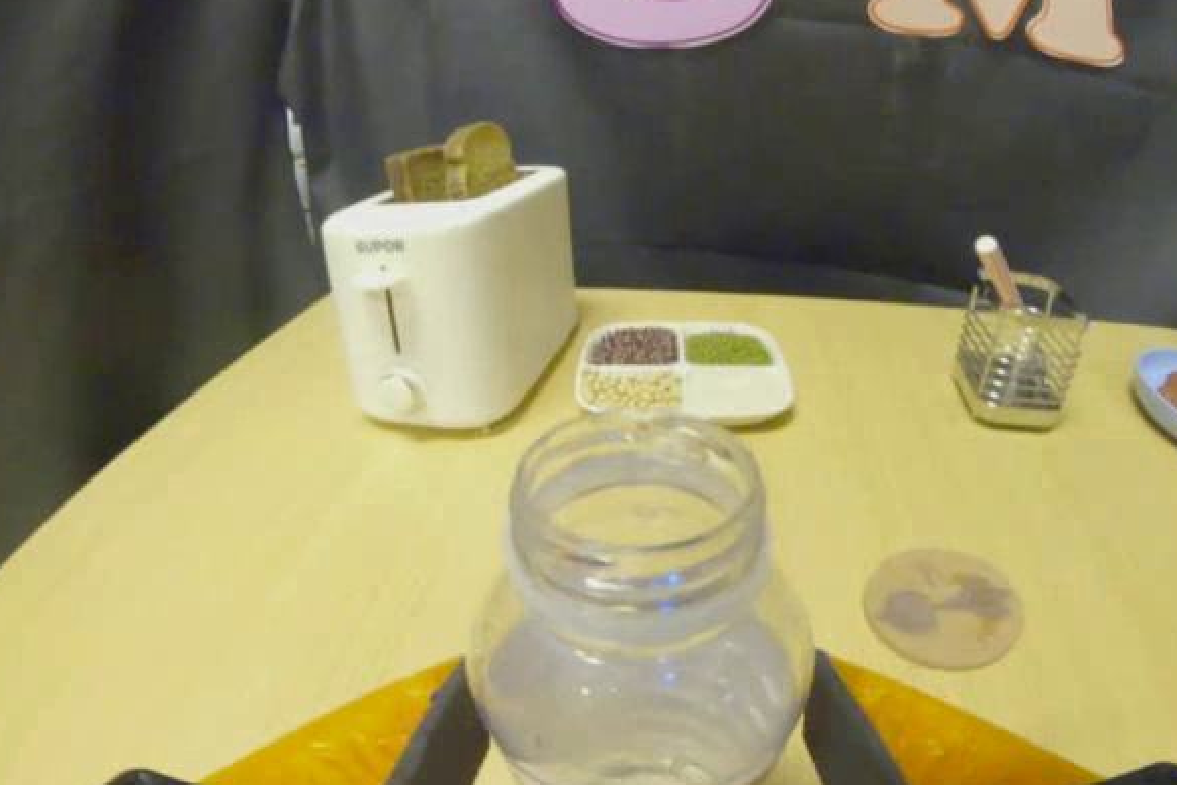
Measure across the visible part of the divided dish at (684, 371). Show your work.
Actual size ≈ 15.2 cm
Edge pixels: (575, 374), (791, 374)
Size in pixels = 791 - 575 = 216 px
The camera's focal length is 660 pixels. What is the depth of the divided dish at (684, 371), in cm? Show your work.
Distance from the camera = focal length · actual size / size in pixels = 660 · 15.2 / 216 = 46.4 cm
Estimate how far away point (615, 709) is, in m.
0.102
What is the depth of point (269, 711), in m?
0.222
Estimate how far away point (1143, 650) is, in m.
0.245
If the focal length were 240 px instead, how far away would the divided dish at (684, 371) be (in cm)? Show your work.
Distance from the camera = focal length · actual size / size in pixels = 240 · 15.2 / 216 = 16.9 cm
